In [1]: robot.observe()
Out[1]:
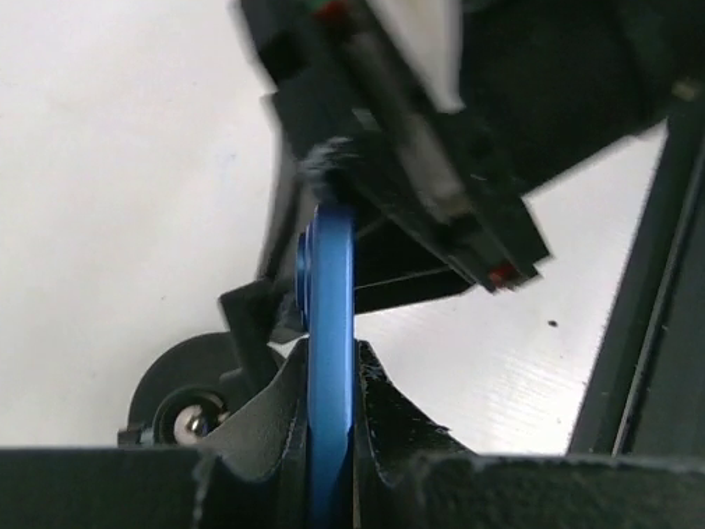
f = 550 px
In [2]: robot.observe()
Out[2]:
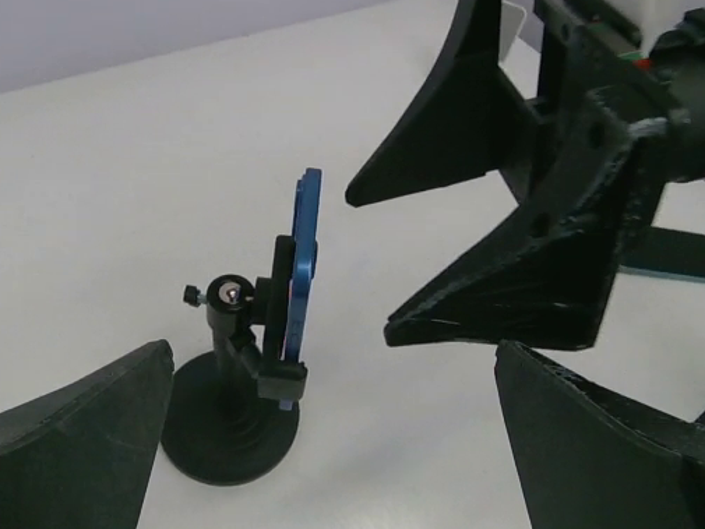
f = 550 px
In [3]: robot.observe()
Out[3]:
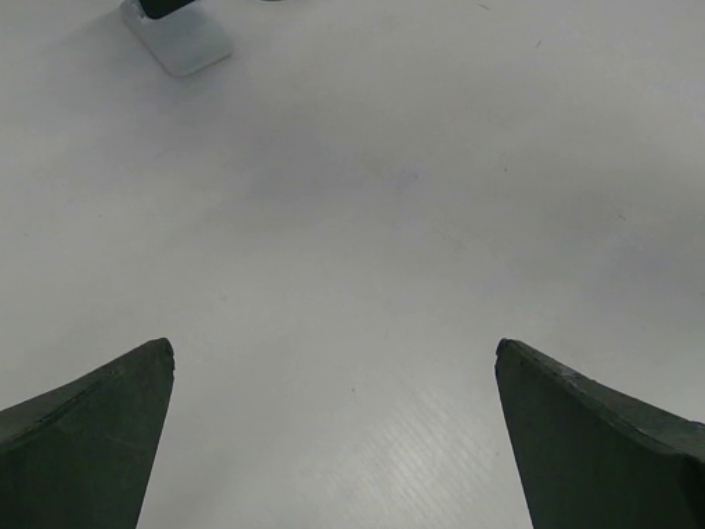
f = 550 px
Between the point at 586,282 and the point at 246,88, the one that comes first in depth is the point at 586,282.
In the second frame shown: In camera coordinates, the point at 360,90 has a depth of 720 mm.
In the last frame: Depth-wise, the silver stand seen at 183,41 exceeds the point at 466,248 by 78 mm.
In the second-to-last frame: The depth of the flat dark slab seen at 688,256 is 626 mm.
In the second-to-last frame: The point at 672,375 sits 533 mm from the camera.
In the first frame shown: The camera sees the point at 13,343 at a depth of 353 mm.
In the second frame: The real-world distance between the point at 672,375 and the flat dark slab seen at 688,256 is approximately 166 mm.
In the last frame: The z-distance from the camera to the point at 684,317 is 415 mm.
